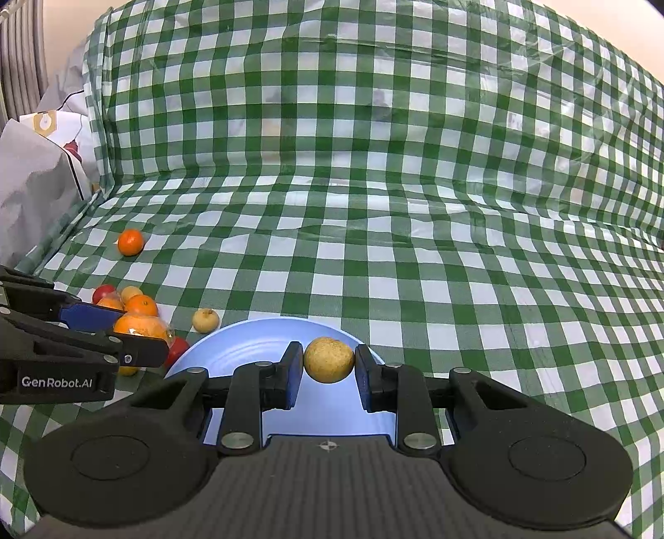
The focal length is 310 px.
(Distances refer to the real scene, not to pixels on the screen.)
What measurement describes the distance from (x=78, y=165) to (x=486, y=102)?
0.739 m

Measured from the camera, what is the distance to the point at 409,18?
0.367 m

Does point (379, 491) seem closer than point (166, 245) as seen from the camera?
Yes

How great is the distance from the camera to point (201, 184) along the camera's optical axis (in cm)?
50.9

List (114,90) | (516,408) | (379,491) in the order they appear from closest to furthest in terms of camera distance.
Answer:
(379,491) < (516,408) < (114,90)

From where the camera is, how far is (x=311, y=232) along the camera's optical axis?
0.409 meters

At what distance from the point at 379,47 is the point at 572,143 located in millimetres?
409

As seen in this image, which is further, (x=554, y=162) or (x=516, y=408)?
(x=554, y=162)

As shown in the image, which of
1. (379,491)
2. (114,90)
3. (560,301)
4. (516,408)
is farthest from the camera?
(114,90)

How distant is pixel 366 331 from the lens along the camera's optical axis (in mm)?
304

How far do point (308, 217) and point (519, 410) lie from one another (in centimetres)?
40.9

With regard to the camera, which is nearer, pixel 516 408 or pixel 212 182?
pixel 516 408

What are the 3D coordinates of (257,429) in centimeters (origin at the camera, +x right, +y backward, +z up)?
(-1.6, -6.2, -3.4)

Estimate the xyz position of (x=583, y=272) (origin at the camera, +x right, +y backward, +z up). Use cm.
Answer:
(41.6, -38.3, 0.8)

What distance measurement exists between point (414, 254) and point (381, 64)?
1.064ft

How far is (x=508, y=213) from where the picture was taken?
0.446 metres

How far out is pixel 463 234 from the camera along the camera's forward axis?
1.385ft

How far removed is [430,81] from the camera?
42.5 cm

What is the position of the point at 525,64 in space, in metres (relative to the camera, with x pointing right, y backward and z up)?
(0.350, -0.374, 0.382)

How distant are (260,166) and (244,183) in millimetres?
45

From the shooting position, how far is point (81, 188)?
43.5 centimetres

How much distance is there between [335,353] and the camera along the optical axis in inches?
5.32

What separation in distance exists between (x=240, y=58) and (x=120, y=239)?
0.345m
